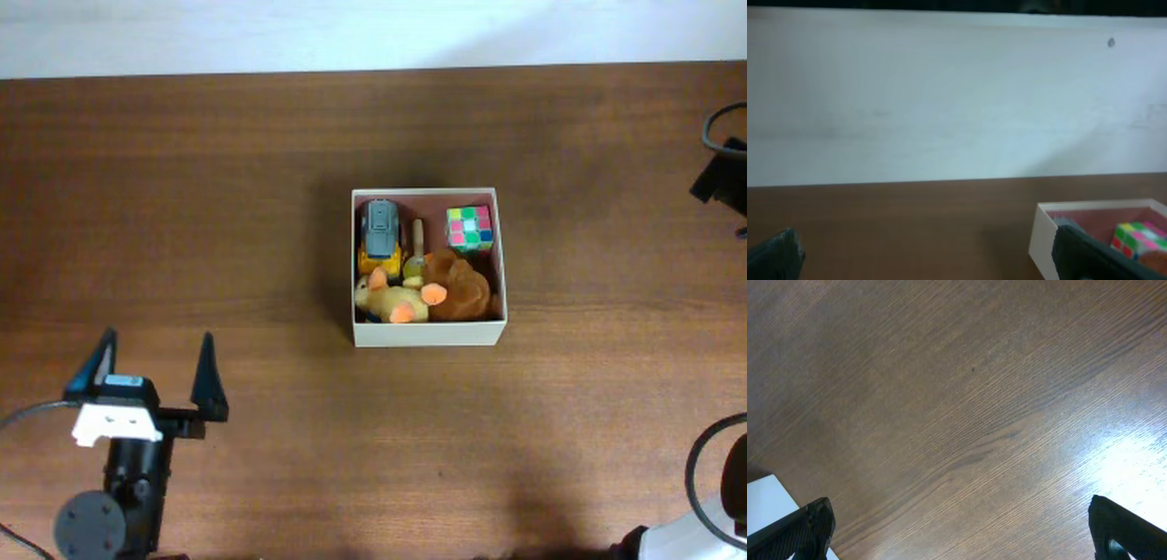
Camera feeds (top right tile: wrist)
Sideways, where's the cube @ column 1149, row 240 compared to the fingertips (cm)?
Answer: Right by 31.2cm
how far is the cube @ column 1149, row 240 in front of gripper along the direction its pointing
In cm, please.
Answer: Around 20.7cm
